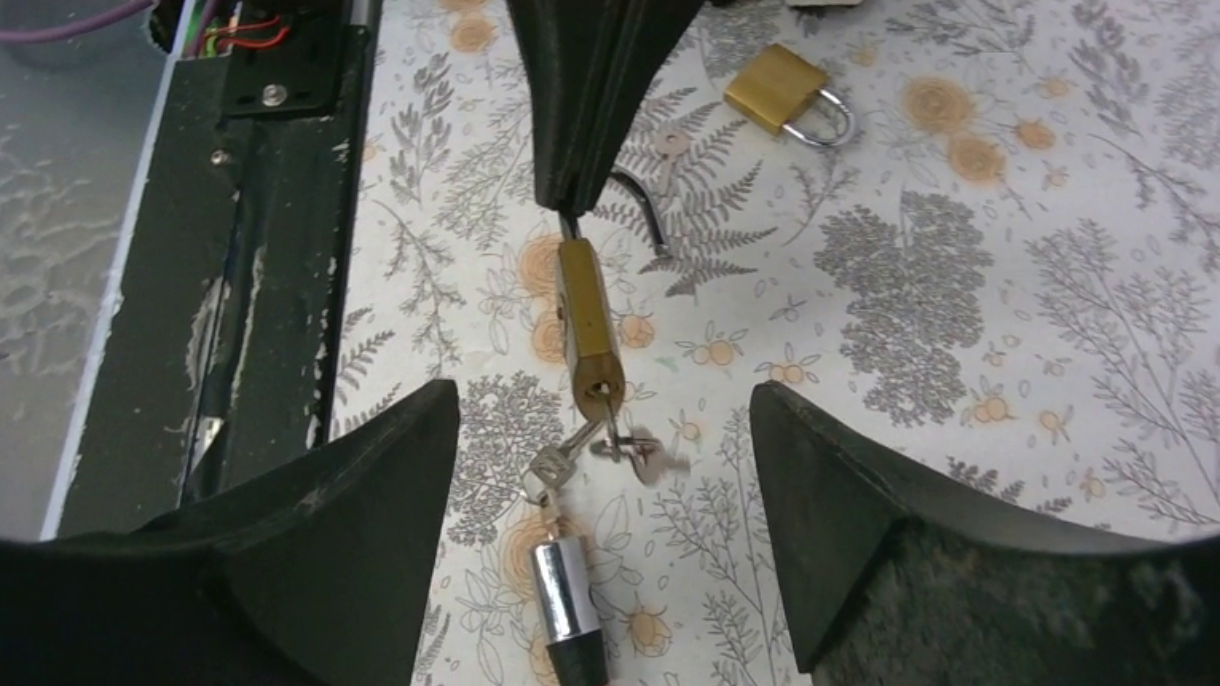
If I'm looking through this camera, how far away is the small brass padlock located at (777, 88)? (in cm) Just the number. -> 38.6
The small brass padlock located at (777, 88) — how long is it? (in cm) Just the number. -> 7.1
